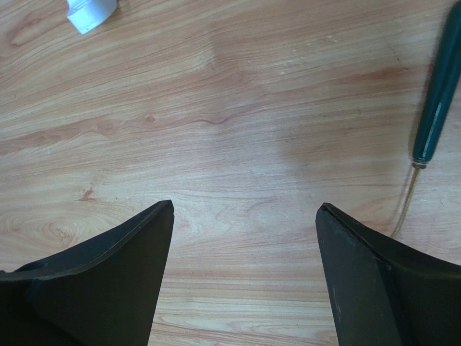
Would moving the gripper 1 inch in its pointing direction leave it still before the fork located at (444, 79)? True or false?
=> True.
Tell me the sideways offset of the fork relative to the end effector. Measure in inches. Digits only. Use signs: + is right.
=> 4.1
